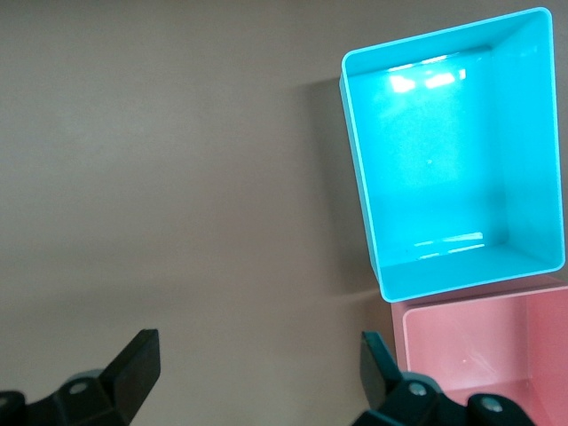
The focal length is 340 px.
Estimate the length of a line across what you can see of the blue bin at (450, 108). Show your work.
Physical size ≈ 31.7 cm
Edges: (442, 30), (486, 283)
Size in the image = √((486 − 442)² + (283 − 30)²) = 257 px
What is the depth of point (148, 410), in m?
0.606
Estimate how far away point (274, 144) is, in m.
0.511
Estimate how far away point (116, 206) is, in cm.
53.2
